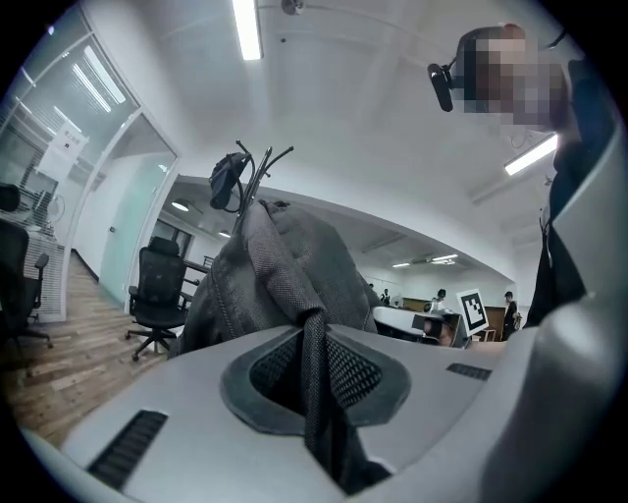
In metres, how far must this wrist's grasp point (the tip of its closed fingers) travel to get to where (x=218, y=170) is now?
0.69

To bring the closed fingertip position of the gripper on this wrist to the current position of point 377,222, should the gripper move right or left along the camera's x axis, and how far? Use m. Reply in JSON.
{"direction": "right", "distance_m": 0.877}

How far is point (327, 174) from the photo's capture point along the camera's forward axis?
6.104 feet

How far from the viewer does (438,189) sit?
6.672 feet

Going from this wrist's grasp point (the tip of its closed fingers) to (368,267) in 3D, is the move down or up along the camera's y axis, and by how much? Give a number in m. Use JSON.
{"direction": "down", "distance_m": 0.581}

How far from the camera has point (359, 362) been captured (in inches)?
2.57

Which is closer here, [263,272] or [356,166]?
[263,272]

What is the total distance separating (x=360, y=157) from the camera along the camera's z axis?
1.95 m

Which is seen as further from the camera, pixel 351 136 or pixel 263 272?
pixel 351 136

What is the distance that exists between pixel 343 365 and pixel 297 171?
2105 millimetres

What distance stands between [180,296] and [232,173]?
6.133 ft

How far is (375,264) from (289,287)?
19.332 feet

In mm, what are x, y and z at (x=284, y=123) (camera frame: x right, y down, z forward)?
(-454, -2046, 1913)

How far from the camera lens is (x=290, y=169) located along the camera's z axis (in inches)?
72.16

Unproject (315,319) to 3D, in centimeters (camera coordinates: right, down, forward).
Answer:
(0.2, 4.9, 10.0)

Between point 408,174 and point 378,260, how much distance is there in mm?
3966

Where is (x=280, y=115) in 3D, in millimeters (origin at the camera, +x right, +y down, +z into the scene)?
(-529, -2226, 1895)

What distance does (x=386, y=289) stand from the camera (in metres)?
5.42

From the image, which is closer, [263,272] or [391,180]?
[263,272]

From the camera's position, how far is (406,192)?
6.367 ft

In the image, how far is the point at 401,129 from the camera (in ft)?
6.22

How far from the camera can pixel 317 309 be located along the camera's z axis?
4.04 inches

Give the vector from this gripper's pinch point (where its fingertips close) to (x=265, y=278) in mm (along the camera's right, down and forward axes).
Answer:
(-48, -30, 11)

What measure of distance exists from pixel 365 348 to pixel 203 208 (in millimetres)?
5851

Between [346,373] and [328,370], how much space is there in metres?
0.02
